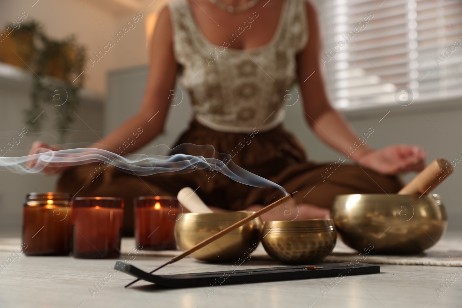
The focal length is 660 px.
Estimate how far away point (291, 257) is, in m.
0.733
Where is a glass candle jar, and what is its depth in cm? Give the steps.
Position in the image: (47, 224)
Edge pixels: (46, 255), (48, 192)
Apparent size = √((48 − 46)² + (255 − 192)²) = 63 px
Actual size ≈ 8.2 cm
Distance from the camera = focal length × actual size / apparent size = 660 × 8.2 / 63 = 85.9 cm
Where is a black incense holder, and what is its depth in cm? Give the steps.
Position in the image: (249, 274)
Edge pixels: (116, 268), (378, 270)
Apparent size = √((378 − 116)² + (270 − 268)²) = 262 px
Actual size ≈ 25.6 cm
Distance from the camera = focal length × actual size / apparent size = 660 × 25.6 / 262 = 64.5 cm
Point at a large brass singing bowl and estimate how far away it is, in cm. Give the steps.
Position in the image: (390, 222)
Edge pixels: (332, 218), (446, 224)
Apparent size = √((446 − 332)² + (224 − 218)²) = 114 px
Actual size ≈ 13.8 cm
Distance from the camera = focal length × actual size / apparent size = 660 × 13.8 / 114 = 79.9 cm
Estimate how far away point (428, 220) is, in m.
0.794
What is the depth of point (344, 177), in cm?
122.7
